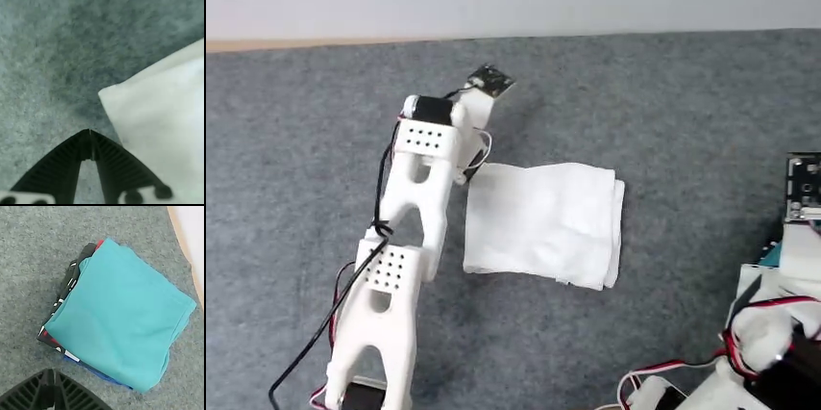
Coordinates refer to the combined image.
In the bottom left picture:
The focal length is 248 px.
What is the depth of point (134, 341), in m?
0.297
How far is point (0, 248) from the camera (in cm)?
34.4
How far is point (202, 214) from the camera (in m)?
0.456
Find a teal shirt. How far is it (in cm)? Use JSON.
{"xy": [124, 313], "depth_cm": 30.6}
